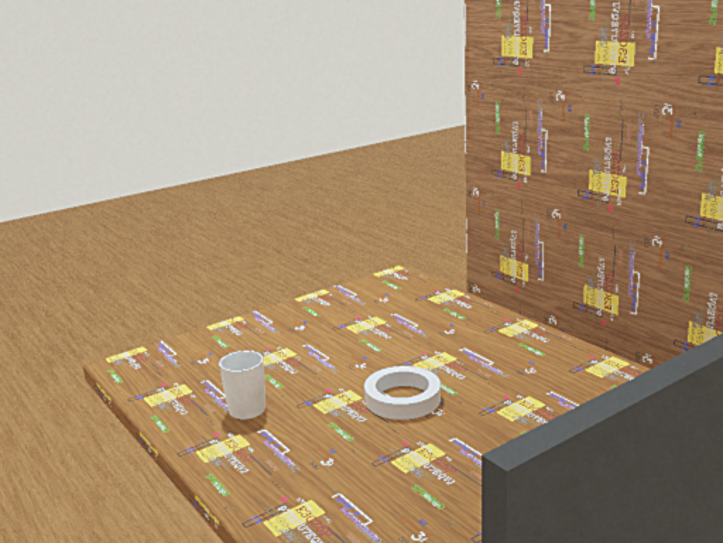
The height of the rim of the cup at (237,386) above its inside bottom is 7 centimetres.
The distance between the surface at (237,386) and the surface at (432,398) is 26 centimetres.
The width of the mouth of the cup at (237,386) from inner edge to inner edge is 6 centimetres.
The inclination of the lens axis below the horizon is 21 degrees.
